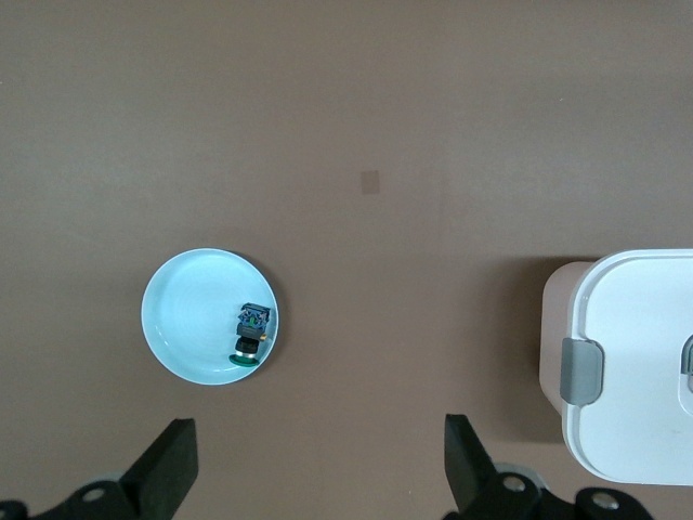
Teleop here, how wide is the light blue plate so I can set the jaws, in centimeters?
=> Approx. 18.4 cm.
